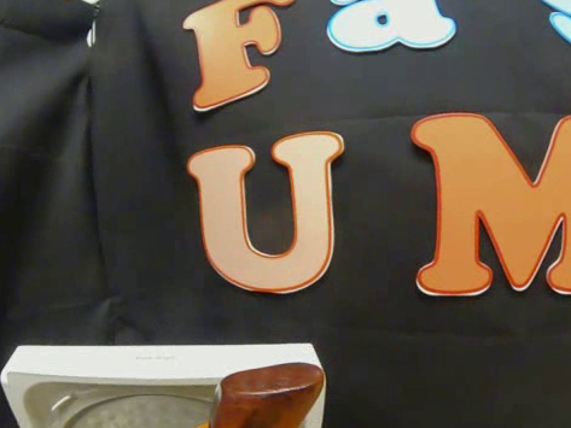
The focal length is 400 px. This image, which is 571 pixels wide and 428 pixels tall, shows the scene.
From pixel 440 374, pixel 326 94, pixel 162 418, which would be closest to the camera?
pixel 162 418

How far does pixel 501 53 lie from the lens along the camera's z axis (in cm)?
52.0

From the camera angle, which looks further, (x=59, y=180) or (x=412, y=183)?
(x=59, y=180)

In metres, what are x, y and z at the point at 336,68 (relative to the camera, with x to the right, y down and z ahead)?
(0.092, -0.284, 0.624)

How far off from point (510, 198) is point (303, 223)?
333 mm

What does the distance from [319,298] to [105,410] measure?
0.45 metres

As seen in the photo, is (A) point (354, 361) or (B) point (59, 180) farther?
(B) point (59, 180)

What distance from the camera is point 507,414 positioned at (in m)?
0.49

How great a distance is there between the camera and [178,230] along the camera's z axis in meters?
0.74

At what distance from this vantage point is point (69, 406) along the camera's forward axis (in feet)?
0.64

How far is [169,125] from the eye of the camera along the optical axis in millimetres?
747

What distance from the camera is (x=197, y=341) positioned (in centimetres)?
71.7

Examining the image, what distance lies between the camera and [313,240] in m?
0.63

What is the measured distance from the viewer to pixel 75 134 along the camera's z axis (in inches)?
30.71

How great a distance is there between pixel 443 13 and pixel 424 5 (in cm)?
3.9

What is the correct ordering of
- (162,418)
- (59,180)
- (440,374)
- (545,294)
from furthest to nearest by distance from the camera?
(59,180) > (440,374) > (545,294) > (162,418)

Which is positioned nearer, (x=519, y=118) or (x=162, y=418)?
(x=162, y=418)

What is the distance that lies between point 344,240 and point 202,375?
0.43 metres

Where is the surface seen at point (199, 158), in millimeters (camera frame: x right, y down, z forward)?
(-156, -118, 706)

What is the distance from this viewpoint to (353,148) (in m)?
0.61

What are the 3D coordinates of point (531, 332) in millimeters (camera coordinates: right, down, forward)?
(393, 194, 495)

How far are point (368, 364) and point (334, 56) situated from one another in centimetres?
59.1

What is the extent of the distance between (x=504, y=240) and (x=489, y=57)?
333mm
